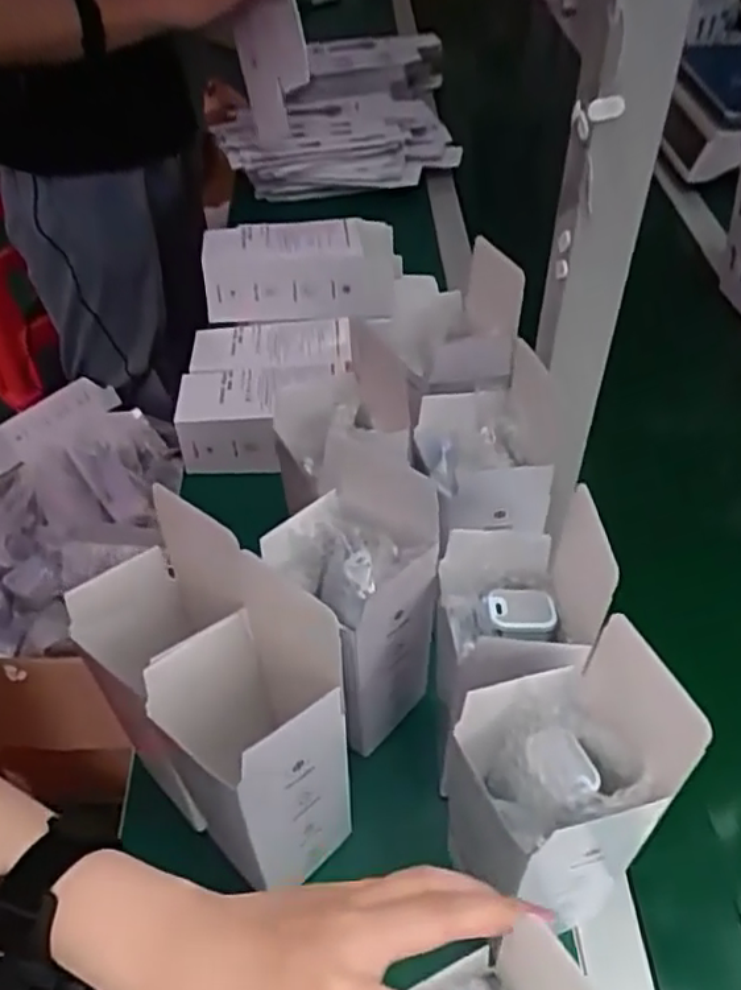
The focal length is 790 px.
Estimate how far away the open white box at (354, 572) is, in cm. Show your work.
Edges: (341, 430), (366, 756)
Actual span ≈ 21.6 cm
Span in pixels = √((366 - 341)² + (756 - 430)²) = 327 px
Depth = focal length × actual span / span in pixels = 790 × 21.6 / 327 = 52.2 cm
